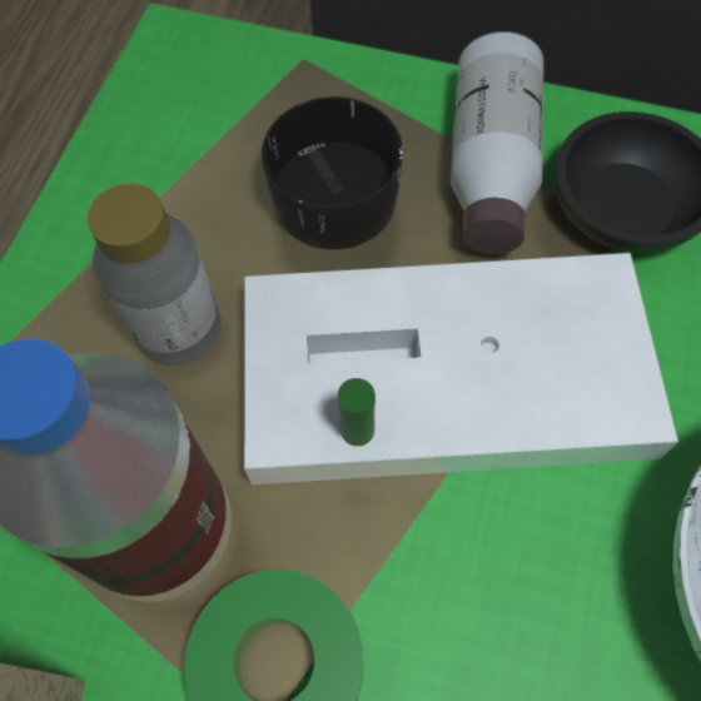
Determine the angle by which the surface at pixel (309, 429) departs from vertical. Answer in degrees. 90 deg
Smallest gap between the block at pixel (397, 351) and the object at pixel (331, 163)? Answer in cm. 2.6 cm
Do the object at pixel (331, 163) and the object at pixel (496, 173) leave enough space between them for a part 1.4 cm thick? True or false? true
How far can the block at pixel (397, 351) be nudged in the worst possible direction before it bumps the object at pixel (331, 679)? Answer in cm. 4.2 cm
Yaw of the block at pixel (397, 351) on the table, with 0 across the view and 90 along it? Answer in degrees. 3 deg
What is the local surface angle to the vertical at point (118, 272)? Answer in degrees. 26 deg
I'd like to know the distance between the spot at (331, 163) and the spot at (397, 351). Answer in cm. 11.7 cm
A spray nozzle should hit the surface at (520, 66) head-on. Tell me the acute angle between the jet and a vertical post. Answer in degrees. 19 deg
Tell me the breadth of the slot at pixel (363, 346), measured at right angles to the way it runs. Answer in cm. 1.5 cm
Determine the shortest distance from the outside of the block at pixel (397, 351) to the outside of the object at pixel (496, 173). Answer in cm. 1.1 cm
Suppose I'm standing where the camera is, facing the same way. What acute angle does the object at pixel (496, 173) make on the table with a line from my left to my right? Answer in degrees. 83 deg
